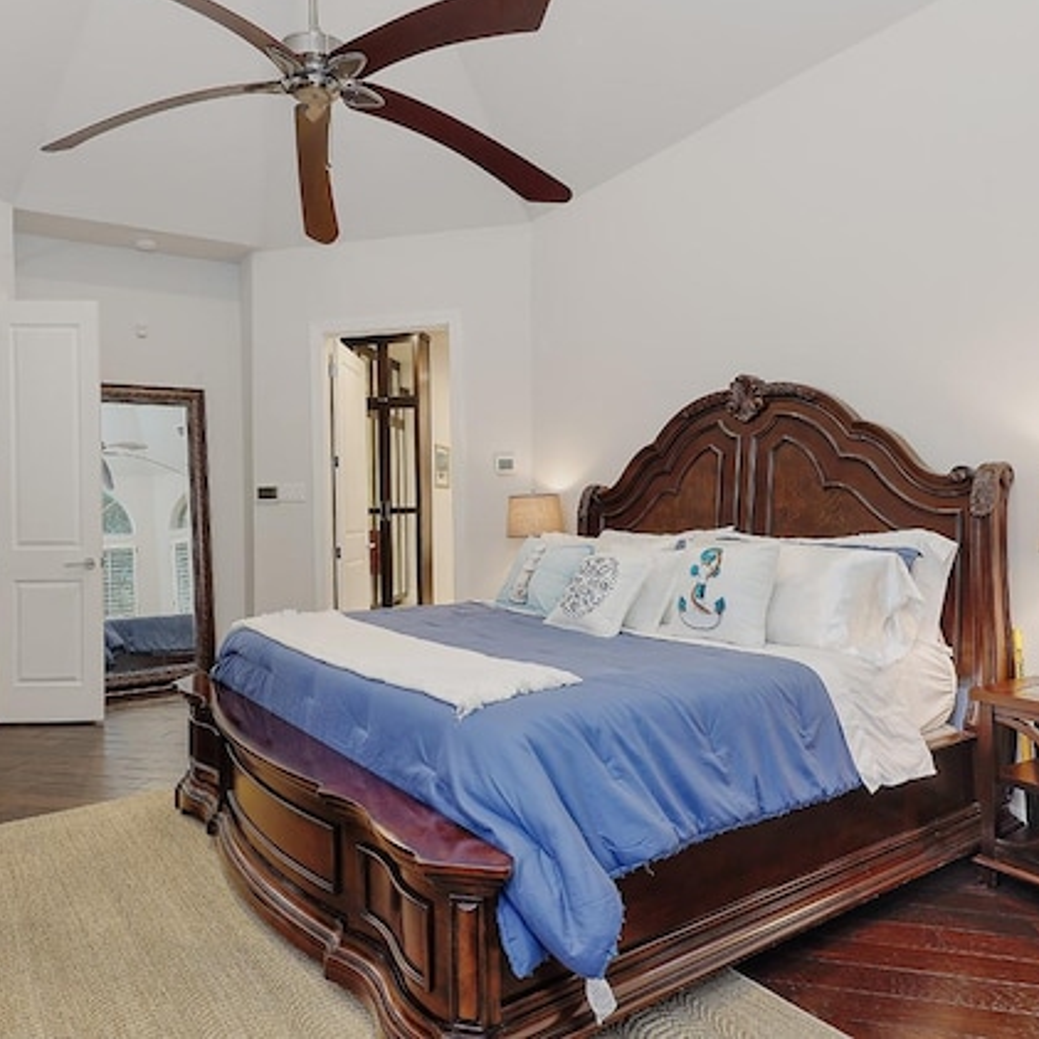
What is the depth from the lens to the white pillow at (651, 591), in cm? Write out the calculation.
Edges: (672, 548), (638, 633)
True size parallel to the image plane ≈ 33.6 cm
Size in the image = sqrt((672 - 638)^2 + (633 - 548)^2) = 92 px
Focal length ≈ 860 px
Depth = focal length * true size / size in the image = 860 * 33.6 / 92 = 314.1 cm
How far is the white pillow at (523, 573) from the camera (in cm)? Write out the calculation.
Edges: (532, 538), (509, 608)
True size parallel to the image plane ≈ 32.7 cm
Size in the image = sqrt((532 - 509)^2 + (608 - 538)^2) = 74 px
Depth = focal length * true size / size in the image = 860 * 32.7 / 74 = 380.0 cm
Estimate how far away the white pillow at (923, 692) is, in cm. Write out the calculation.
Edges: (924, 640), (924, 733)
True size parallel to the image plane ≈ 30.6 cm
Size in the image = 733 - 640 = 93 px
Depth = focal length * true size / size in the image = 860 * 30.6 / 93 = 283.0 cm
